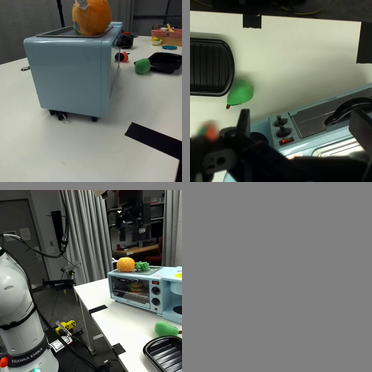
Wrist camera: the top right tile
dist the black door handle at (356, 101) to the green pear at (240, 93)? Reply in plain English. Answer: The distance of the black door handle at (356, 101) from the green pear at (240, 93) is about 27.2 centimetres.
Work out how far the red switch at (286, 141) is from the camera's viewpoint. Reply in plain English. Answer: The red switch at (286, 141) is at a depth of 38.0 centimetres.
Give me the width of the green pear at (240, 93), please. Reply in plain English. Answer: Width-wise, the green pear at (240, 93) comes in at 6.1 centimetres.
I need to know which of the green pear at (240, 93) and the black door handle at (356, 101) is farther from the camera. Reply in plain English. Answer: Between the green pear at (240, 93) and the black door handle at (356, 101), the one lying at greater depth is the green pear.
